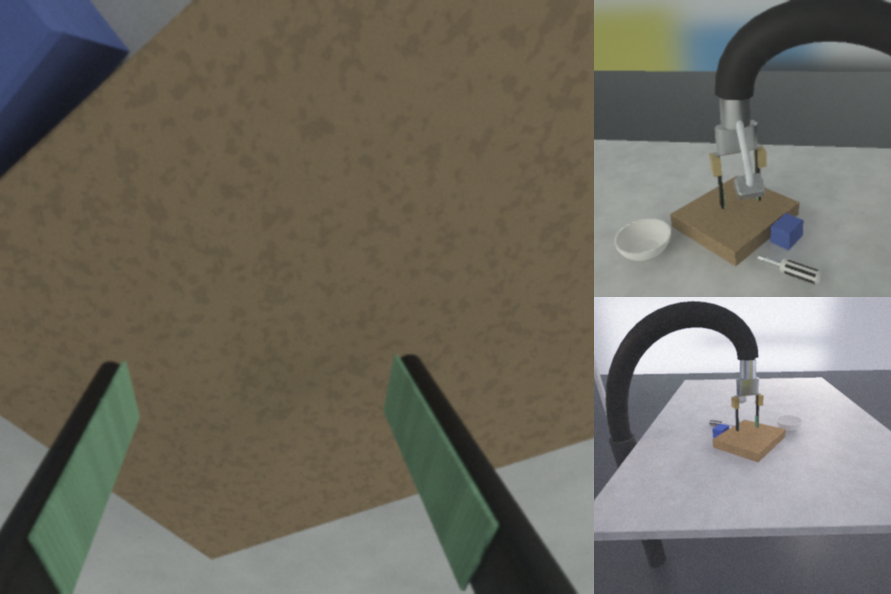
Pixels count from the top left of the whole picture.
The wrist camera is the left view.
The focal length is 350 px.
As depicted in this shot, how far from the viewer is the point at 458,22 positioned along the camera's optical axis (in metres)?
0.076

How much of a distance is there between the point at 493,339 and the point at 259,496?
0.385 ft

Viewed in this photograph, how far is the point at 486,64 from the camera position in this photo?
0.265 ft

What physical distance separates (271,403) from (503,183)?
0.097 metres

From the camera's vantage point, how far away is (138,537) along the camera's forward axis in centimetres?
23.6

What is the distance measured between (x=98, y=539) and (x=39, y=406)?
17.8 cm

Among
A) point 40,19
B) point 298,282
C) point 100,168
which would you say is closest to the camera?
point 40,19

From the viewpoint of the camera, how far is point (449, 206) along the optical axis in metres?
0.096

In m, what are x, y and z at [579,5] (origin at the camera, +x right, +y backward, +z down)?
(0.056, -0.077, -0.059)

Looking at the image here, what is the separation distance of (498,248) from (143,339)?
0.359 feet

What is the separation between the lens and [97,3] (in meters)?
0.094

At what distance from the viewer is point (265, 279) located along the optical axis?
103mm

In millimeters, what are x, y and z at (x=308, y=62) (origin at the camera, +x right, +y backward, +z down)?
(2, -77, -51)

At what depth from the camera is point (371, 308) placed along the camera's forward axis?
0.111 m

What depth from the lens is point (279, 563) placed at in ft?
0.859

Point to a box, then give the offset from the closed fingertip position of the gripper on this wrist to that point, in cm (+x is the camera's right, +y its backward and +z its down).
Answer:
(311, 254), offset (1.4, -0.1, -3.7)

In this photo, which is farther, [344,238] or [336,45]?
[344,238]

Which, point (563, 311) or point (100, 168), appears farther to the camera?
point (563, 311)
